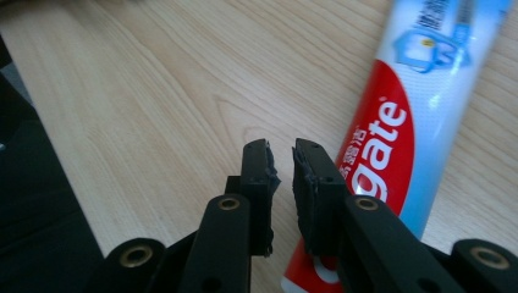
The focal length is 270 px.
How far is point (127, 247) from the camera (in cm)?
5.7
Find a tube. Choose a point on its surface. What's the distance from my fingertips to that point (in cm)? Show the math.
Where the fingertips would meet: pixel (279, 161), depth ≈ 11.2 cm
Tube: pixel (441, 32), depth ≈ 12.4 cm
Forward = object depth - fingertip depth = 12.4 - 11.2 = 1.2 cm
Right of the fingertips ≈ 7.7 cm
Down from the fingertips ≈ -6.0 cm
Straight-line distance = √(forward² + right² + down²) = √(1.2² + 7.7² + (-6.0)²) = 9.8 cm
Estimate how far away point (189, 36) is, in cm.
19.1
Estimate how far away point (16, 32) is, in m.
0.238
